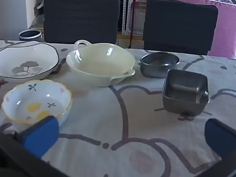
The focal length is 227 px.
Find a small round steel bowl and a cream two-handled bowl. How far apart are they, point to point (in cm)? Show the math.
Small round steel bowl: at (159, 64), depth ≈ 64.8 cm
Cream two-handled bowl: at (101, 62), depth ≈ 63.1 cm
Offset across the image ≈ 16.5 cm
Depth offset = 64.8 - 63.1 = 1.7 cm
Total distance = sqrt(offset across the image^2 + depth offset^2) = sqrt(16.5^2 + 1.7^2) = 16.6 cm
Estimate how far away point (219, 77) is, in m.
0.643
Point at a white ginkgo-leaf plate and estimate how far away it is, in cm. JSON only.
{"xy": [25, 63], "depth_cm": 61.3}
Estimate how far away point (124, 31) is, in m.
2.283
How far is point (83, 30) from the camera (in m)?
1.120
